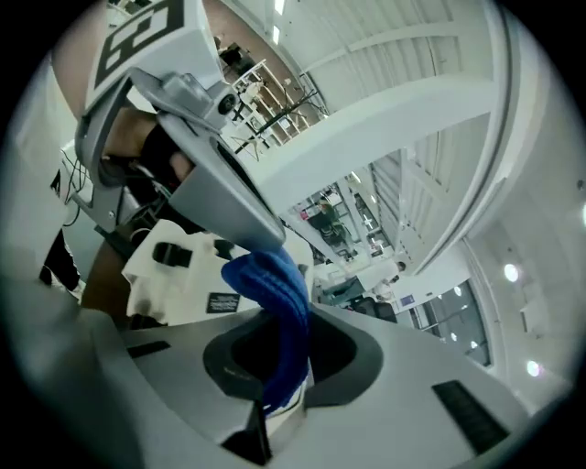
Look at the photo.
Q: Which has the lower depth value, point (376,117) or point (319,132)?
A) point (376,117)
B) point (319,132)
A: A
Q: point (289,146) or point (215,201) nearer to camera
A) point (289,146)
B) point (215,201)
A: B
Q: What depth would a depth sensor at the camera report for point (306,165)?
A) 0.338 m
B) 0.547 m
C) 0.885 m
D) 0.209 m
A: B
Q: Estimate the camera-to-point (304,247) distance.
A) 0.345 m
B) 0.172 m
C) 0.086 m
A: A
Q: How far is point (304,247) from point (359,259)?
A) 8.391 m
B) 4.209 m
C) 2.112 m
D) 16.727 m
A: C
